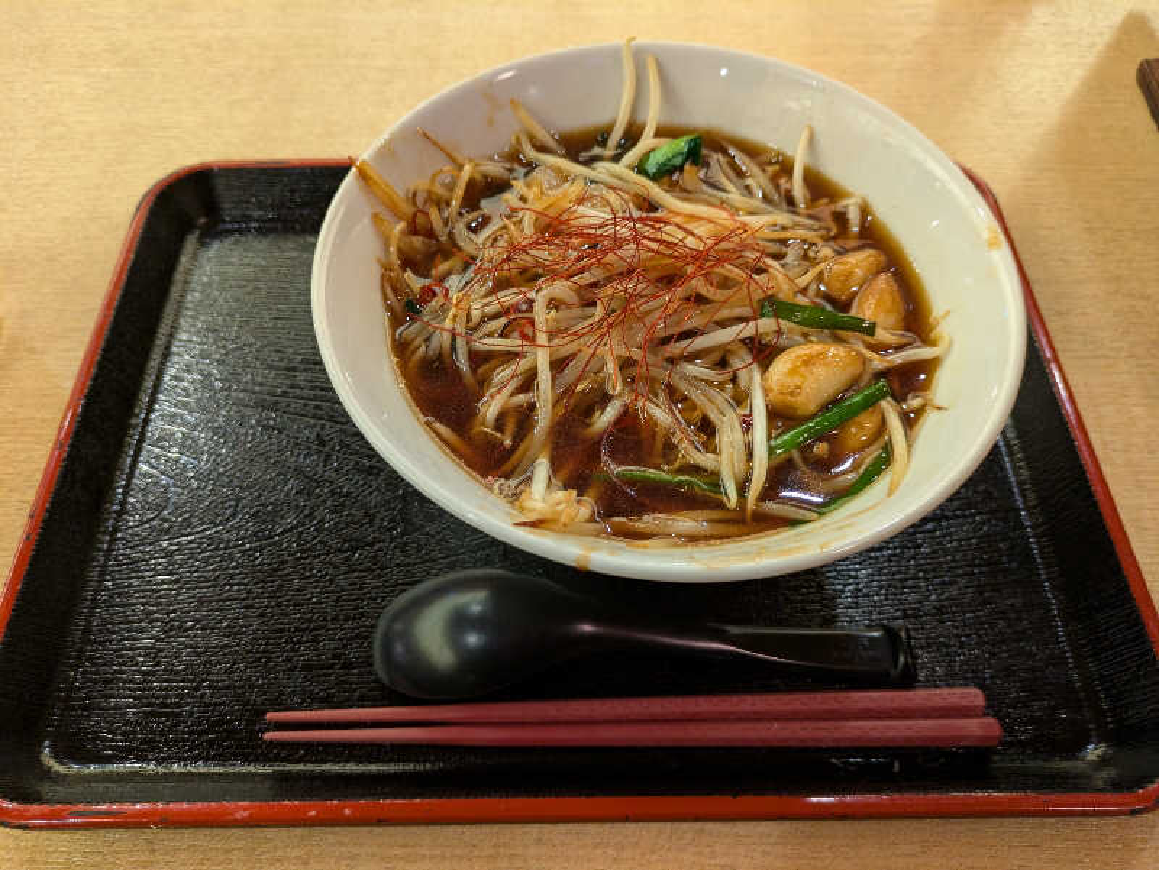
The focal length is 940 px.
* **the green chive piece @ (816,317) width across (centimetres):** 0.7
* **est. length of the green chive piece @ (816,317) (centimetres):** 3.8
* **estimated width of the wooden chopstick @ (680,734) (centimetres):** 0.7
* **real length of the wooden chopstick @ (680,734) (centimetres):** 20.7
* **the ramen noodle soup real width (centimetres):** 18.2
